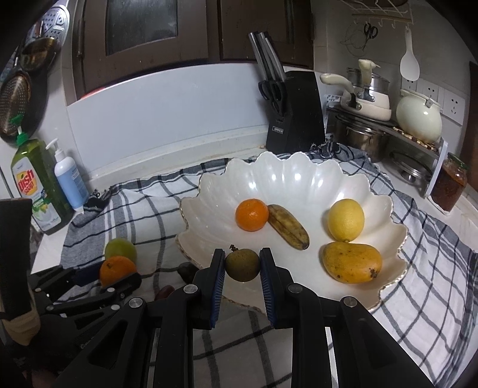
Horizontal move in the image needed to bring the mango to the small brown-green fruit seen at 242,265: left.
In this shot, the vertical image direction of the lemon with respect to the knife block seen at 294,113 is down.
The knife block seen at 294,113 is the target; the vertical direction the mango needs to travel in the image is up.
